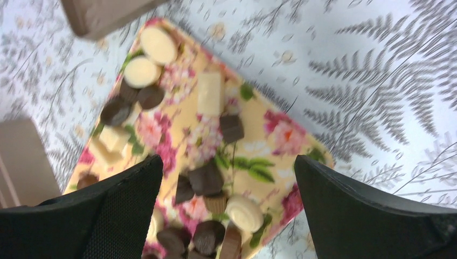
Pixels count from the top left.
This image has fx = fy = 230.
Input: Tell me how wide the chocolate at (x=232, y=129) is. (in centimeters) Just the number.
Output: 1.9
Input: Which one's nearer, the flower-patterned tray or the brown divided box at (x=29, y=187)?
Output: flower-patterned tray
